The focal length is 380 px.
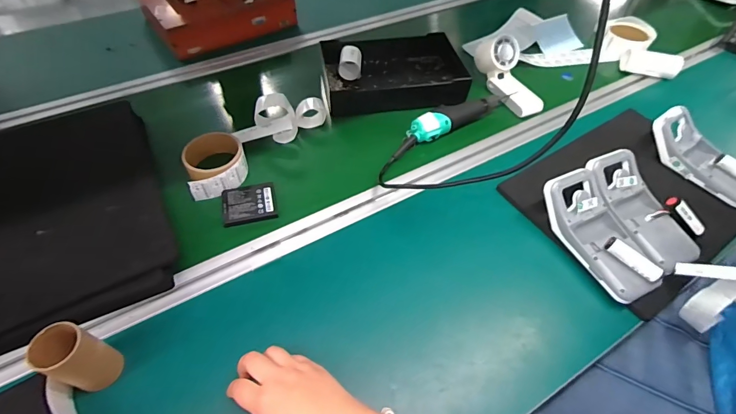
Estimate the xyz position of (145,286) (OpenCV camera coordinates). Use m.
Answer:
(-0.258, 0.092, 0.439)

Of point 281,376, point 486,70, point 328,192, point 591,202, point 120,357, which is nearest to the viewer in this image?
point 281,376

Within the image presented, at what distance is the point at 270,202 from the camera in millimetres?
538

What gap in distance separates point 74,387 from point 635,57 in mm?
1024

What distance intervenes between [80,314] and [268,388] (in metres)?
0.246

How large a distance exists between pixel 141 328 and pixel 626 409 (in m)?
0.624

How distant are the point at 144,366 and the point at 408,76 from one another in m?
0.625

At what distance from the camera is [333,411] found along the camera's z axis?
0.327 metres

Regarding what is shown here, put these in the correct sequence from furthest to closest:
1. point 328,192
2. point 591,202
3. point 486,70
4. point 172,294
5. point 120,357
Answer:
1. point 486,70
2. point 328,192
3. point 591,202
4. point 172,294
5. point 120,357

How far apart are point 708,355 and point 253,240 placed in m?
0.626

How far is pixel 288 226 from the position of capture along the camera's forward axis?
52.2 cm

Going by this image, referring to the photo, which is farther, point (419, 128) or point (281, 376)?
point (419, 128)

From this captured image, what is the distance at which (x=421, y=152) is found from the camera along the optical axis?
0.656 metres

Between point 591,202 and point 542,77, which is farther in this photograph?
point 542,77

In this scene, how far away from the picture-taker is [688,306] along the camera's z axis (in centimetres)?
47.1

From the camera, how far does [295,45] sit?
2.692 ft

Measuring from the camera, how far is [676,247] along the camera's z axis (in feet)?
1.620

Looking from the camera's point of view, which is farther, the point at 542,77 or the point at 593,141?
the point at 542,77

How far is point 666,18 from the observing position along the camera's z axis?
165.6 cm

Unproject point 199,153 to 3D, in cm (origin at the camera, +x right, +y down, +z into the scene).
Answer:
(-25.6, -8.1, 57.4)

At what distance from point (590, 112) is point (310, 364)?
674mm

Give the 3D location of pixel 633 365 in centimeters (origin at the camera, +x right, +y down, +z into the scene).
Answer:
(37.6, 22.5, 53.7)

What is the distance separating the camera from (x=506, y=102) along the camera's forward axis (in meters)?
0.687
